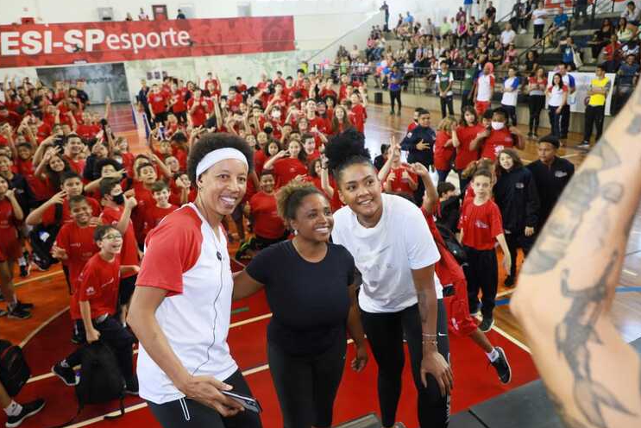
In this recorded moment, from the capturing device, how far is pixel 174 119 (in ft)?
36.6

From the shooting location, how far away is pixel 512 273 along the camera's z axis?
6.01 meters

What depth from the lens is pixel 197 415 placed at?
2.04 meters

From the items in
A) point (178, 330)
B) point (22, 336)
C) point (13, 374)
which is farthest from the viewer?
point (22, 336)

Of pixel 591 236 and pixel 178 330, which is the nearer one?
pixel 591 236

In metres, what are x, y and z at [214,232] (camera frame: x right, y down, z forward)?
(-0.50, 0.09, 2.23)

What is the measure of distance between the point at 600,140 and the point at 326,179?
492 centimetres

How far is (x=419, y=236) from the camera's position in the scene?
2.63 metres

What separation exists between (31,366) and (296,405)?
11.9ft

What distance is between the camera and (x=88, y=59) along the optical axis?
769 inches

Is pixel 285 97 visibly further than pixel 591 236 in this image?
Yes

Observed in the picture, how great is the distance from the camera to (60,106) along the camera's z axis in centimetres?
1317

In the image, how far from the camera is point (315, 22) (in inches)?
1143

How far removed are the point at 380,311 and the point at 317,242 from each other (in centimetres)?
61

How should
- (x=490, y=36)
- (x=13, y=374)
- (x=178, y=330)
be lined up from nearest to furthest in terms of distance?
(x=178, y=330) < (x=13, y=374) < (x=490, y=36)

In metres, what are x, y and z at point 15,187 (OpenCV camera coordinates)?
(-3.97, -0.34, 6.20)

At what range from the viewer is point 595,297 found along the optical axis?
725 mm

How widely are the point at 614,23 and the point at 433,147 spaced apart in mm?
11499

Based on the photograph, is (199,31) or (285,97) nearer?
(285,97)

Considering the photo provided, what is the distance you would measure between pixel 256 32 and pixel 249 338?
63.1 ft

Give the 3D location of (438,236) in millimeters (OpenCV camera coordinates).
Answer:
(891, 167, 3595)

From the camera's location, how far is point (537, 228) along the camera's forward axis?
5798 millimetres

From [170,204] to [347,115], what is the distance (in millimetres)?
5134
